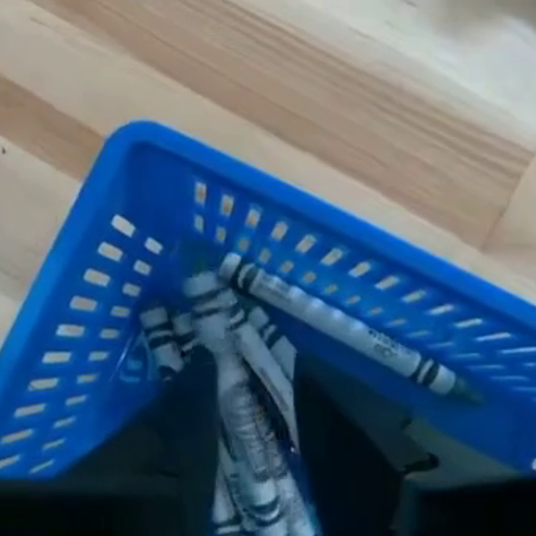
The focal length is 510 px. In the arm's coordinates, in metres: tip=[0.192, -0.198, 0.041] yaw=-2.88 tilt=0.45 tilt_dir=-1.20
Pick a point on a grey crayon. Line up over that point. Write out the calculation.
Grey crayon: pixel (243, 393)
Spot straight below the gripper: (258, 359)
Offset right in the picture ~ -0.005 m
Offset up in the picture ~ -0.010 m
Picture right, in the arm's axes = (cos(yaw), sin(yaw)) = (cos(-2.88), sin(-2.88)) = (-0.966, -0.259)
Picture up, in the arm's axes = (-sin(yaw), cos(yaw)) = (0.259, -0.966)
Move = offset right * picture right + offset up * picture up = -0.005 * (-0.966, -0.259) + (-0.010) * (0.259, -0.966) = (0.002, 0.011) m
Target = tip + move = (0.192, -0.198) + (0.002, 0.011) = (0.194, -0.187) m
Distance to move = sqrt(0.002**2 + 0.011**2) = 0.011 m
Already lined up (within 0.02 m)? 0.011 < 0.02, so yes
